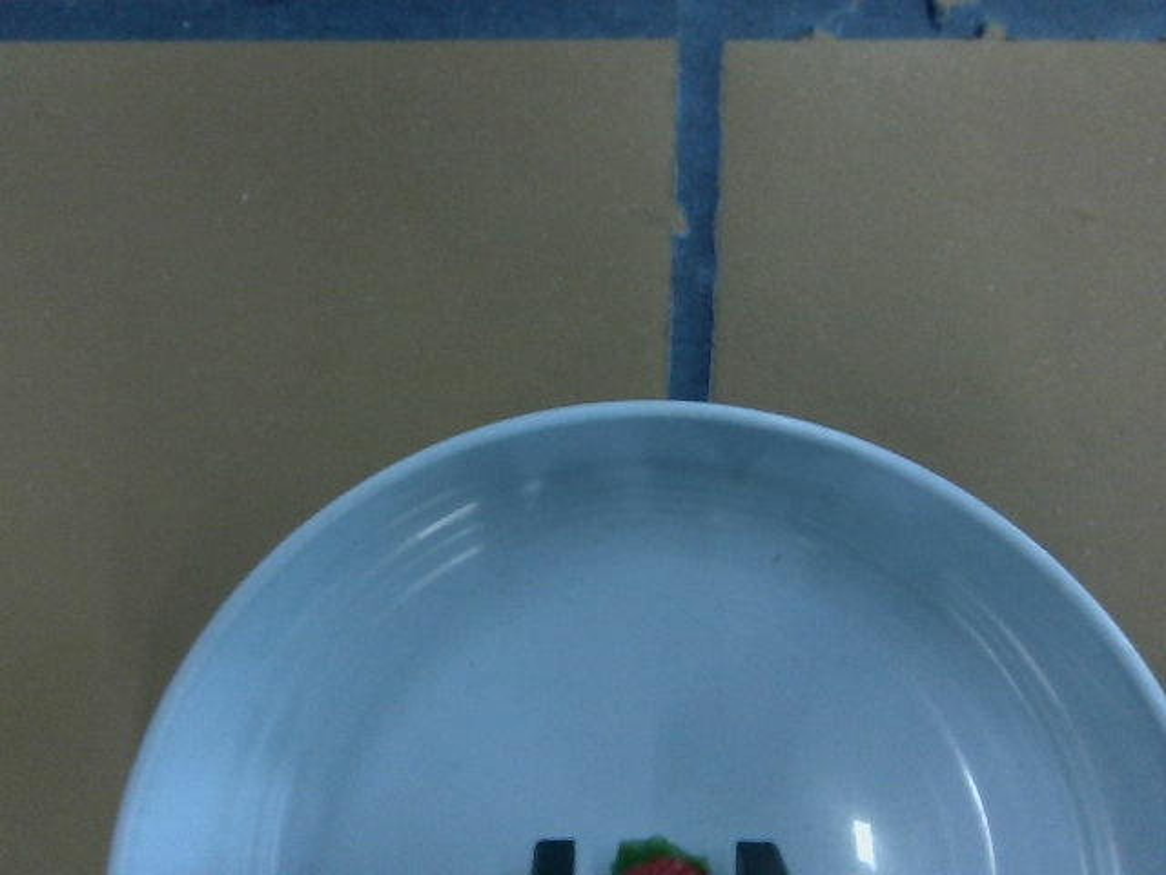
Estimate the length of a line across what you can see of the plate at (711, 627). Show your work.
Actual size ≈ 16.5 cm
Edge pixels: (201, 638), (1125, 638)
Apparent size = 1125 − 201 = 924 px
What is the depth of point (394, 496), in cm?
15.6
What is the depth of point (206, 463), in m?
0.181
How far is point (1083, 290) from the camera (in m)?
0.171
